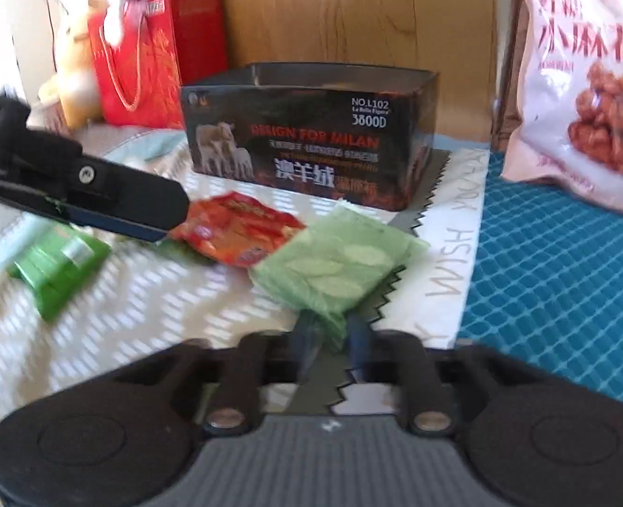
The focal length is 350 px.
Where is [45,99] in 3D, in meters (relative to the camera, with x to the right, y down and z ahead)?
(-0.486, -0.267, 0.448)

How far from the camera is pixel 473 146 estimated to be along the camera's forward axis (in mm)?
328

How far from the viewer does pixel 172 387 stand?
6.5cm

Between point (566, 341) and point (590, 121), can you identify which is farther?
point (590, 121)

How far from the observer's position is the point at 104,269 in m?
0.224

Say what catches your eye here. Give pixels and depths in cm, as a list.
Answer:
- black box (309, 140): 25.0 cm
- pale green packet (337, 266): 16.8 cm

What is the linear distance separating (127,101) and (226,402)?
541 mm

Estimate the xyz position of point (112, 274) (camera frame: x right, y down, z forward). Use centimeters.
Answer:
(-14.2, 1.6, 22.0)

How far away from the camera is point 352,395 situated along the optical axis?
0.144 meters

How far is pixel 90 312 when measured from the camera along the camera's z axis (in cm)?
19.4

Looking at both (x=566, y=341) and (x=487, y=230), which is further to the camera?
(x=487, y=230)

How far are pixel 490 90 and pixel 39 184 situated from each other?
0.435 m

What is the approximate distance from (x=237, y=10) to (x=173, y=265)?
0.397 meters

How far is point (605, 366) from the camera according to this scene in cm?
12.6

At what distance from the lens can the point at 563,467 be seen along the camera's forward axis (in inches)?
1.48

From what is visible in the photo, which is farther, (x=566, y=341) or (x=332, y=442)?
(x=566, y=341)

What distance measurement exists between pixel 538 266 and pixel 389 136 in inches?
5.11

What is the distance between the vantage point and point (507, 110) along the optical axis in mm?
336
